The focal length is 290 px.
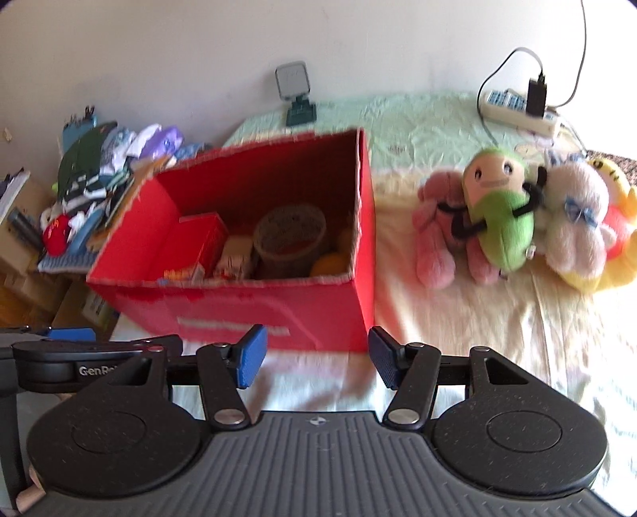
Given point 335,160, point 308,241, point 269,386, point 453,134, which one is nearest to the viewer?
point 269,386

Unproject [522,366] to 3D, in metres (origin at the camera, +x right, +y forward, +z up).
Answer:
(0.188, 0.212, -0.100)

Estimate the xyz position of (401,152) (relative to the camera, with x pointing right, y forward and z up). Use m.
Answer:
(0.133, 0.448, 0.172)

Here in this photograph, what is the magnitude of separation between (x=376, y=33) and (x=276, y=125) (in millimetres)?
309

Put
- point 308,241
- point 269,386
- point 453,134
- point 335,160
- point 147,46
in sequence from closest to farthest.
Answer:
point 269,386 → point 335,160 → point 308,241 → point 453,134 → point 147,46

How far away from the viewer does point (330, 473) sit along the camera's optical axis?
4.1 cm

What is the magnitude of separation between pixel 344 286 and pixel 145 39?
0.824 meters

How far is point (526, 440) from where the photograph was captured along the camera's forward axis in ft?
0.132

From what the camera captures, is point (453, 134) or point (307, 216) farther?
point (453, 134)

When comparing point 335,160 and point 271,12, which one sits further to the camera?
point 271,12

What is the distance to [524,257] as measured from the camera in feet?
0.718

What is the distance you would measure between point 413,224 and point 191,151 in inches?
24.41

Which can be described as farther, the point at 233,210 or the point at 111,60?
the point at 111,60

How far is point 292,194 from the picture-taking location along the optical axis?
0.362 m

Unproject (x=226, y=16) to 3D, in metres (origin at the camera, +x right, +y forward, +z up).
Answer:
(-0.210, 0.473, 0.546)

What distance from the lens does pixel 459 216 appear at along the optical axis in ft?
0.840

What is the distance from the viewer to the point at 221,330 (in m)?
0.269

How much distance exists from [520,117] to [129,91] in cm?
100.0

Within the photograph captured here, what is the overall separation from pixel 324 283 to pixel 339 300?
0.072ft

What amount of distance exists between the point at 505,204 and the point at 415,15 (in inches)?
19.28

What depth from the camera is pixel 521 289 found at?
25.9cm

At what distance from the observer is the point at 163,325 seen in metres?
0.296

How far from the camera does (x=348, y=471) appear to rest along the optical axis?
41 mm
